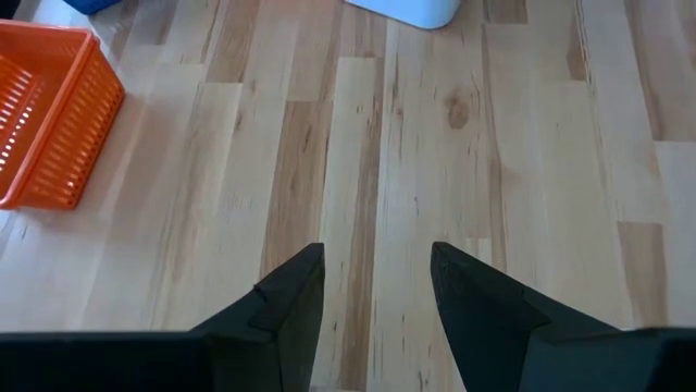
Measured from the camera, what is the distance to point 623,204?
272mm

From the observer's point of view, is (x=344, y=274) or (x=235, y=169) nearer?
(x=344, y=274)

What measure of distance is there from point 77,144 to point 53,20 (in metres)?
0.193

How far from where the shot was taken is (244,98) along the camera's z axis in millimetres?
326

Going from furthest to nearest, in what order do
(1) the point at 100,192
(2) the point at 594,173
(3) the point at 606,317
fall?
1. (1) the point at 100,192
2. (2) the point at 594,173
3. (3) the point at 606,317

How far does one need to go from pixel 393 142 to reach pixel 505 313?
247 millimetres

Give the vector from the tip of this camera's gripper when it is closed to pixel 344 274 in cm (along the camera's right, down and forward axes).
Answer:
(-1.5, 3.9, 16.0)

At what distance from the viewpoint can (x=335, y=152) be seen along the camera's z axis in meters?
0.302

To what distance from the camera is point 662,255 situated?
258 mm

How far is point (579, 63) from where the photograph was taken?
314 mm

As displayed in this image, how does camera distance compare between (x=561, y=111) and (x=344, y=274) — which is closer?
(x=344, y=274)

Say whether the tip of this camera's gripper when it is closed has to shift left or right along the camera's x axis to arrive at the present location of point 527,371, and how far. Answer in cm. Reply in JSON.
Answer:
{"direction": "right", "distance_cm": 2.0}

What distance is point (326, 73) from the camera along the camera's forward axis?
1.080 feet

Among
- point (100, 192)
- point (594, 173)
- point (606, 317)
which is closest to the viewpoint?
point (606, 317)

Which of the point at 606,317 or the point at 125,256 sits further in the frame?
the point at 125,256

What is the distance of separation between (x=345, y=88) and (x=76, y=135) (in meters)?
0.228

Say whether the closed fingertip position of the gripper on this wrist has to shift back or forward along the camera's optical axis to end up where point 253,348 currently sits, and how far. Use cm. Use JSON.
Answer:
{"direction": "back", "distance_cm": 6.2}

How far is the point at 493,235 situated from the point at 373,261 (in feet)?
0.310

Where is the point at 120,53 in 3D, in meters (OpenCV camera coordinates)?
(-0.234, -0.147, 0.354)

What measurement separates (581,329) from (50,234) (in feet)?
1.242

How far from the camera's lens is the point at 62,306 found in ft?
0.906

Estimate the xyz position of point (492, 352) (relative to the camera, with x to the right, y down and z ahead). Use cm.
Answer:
(2.9, 3.1, 7.1)

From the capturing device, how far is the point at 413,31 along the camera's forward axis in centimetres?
33.8

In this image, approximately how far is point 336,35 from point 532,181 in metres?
0.224

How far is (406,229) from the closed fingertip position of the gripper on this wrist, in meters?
0.171

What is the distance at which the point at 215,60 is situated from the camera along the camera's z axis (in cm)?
34.3

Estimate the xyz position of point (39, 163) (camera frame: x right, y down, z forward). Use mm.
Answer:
(-230, -26, 257)
